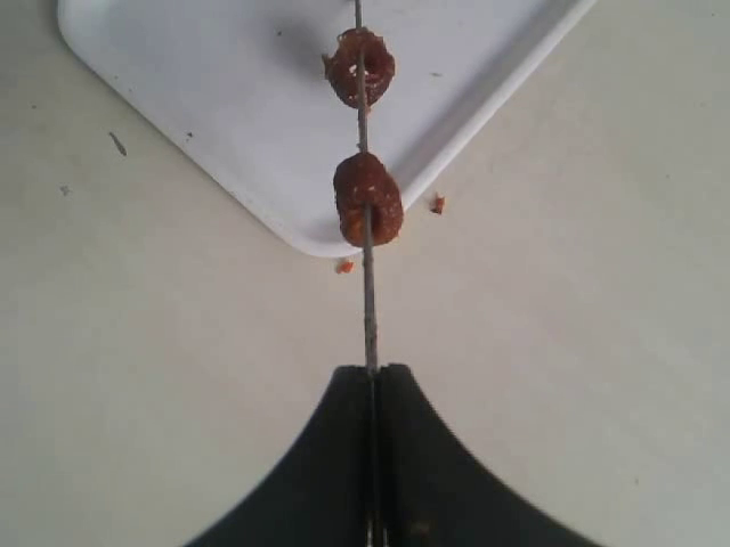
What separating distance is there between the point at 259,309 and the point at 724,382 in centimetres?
20.2

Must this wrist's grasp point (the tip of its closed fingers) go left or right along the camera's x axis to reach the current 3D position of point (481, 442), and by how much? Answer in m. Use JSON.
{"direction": "right", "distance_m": 0.048}

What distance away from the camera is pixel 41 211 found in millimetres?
260

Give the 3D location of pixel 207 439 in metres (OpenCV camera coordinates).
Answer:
(-0.066, 0.080, 0.241)

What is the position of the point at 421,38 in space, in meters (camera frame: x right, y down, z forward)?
(0.028, -0.101, 0.269)

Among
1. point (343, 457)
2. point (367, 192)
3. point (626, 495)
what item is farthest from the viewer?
point (626, 495)

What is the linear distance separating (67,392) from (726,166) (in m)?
0.31

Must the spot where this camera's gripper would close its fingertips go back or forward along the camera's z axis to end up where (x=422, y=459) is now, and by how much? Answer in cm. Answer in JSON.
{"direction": "back", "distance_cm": 4.0}

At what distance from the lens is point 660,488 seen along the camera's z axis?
0.766 ft

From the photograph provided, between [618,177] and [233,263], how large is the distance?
0.586 feet

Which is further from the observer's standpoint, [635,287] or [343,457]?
[635,287]

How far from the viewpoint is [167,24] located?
27.3 cm

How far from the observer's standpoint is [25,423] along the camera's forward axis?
244 mm

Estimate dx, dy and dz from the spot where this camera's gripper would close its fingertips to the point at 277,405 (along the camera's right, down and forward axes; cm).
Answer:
(-3.8, 3.3, 12.2)

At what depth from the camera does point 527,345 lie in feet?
0.80

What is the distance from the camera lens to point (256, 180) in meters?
0.26

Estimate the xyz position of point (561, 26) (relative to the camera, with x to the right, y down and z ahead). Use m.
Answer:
(0.093, -0.105, 0.265)

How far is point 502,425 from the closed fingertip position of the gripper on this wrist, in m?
0.14

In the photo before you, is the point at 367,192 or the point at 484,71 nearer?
the point at 367,192

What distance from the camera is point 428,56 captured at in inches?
10.52

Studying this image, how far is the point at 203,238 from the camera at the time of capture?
25.6cm

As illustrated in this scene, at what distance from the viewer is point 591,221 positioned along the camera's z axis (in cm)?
25.3

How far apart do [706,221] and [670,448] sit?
10.0 centimetres

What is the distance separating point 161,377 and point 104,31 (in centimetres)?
16.7

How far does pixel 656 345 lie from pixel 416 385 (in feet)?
0.59

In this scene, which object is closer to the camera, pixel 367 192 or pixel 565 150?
pixel 367 192

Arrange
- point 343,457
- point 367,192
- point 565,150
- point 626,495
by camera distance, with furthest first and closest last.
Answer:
1. point 565,150
2. point 626,495
3. point 367,192
4. point 343,457
